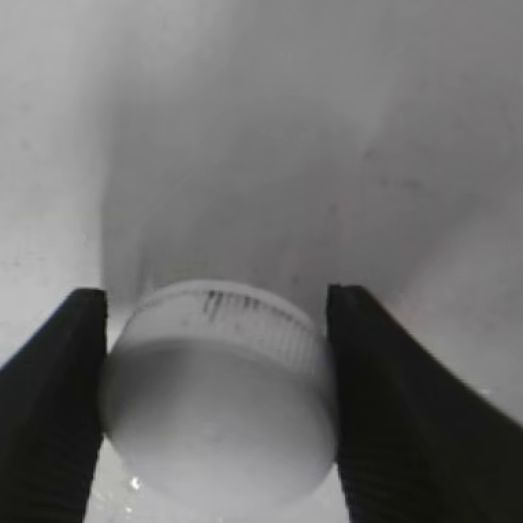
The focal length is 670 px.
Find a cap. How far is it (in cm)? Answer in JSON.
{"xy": [219, 419], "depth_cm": 10.3}
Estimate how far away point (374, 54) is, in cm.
10.6
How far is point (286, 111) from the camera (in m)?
0.111
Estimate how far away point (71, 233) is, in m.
0.124
